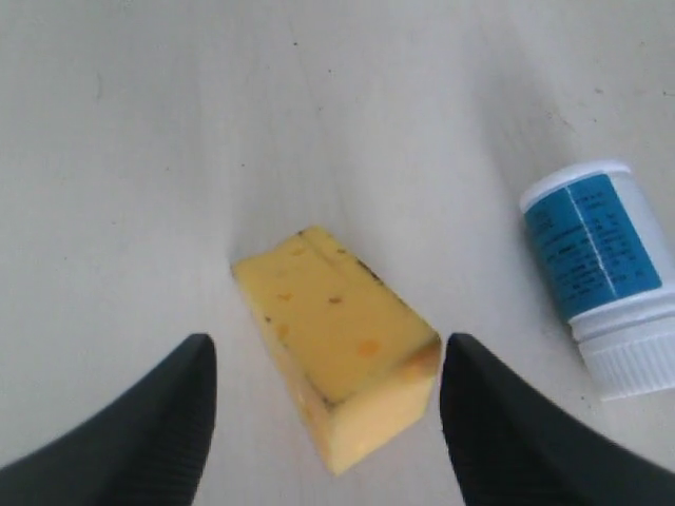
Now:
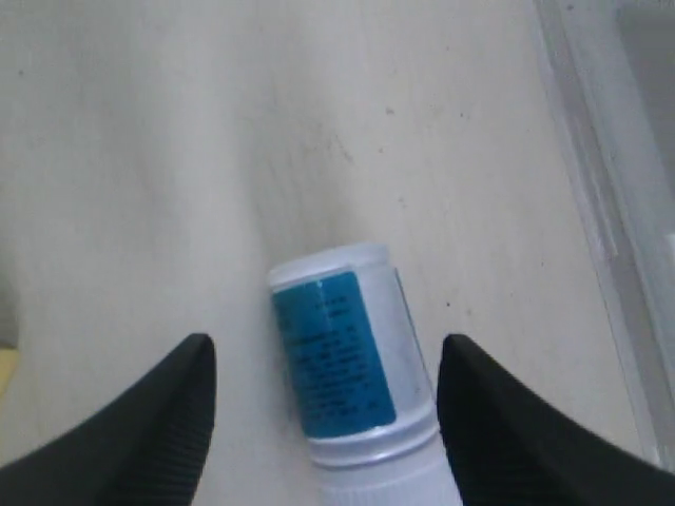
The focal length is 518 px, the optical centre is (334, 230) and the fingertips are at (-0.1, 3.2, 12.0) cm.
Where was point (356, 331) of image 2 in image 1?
[615, 217]
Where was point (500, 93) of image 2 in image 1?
out of view
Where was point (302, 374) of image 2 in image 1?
[565, 262]
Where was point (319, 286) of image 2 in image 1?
[574, 187]
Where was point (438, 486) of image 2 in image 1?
out of view
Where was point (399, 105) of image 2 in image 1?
[606, 87]
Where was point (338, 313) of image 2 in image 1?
[596, 205]
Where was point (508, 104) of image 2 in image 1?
out of view
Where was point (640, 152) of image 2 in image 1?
out of view
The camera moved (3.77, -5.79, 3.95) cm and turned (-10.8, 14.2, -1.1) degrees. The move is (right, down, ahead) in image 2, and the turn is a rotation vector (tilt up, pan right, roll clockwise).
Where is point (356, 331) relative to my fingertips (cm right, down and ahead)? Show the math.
Same point in image 1: (615, 217)
Lens distortion: small
Without the rotation = (615, 217) rotated by (10.8, -14.2, 1.1) degrees = (471, 127)
Shift in y = 127 - 331 = -204 px
Pixels from centre = 127 - 230 = -103 px
Depth = (focal length * move down - pixels from centre * move ahead) / shift = (518 * (-5.79) - (-103) * 3.95) / (-204) = (-2999.22 - (-406.85)) / (-204) = -2592.37 / (-204) = 12.7 cm
Right of the camera = (x - centre x) * depth / focal length = (356 - 334) * 12.7 / 518 = 0.5 cm
Down from the camera = (y - centre y) * depth / focal length = (331 - 230) * 12.7 / 518 = 2.5 cm
From the fingertips = (right, down, depth) - fingertips = (0.5, 2.5, 12.7) - (-0.1, 3.2, 12.0) = (0.6, -0.7, 0.7) cm
Between the fingers? maybe
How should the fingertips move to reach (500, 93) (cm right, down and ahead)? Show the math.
Same point in image 1: out of view, so can't triangulate
Estimated depth ~ 22.0 cm
Right of the camera = (x - centre x) * depth / focal length = (500 - 334) * 22.0 / 518 = 7.1 cm
Down from the camera = (y - centre y) * depth / focal length = (93 - 230) * 22.0 / 518 = -5.8 cm
From the fingertips = (right, down, depth) - fingertips = (7.1, -5.8, 22.0) - (-0.1, 3.2, 12.0) = (7.2, -9.0, 10.0) cm
Between the fingers? no
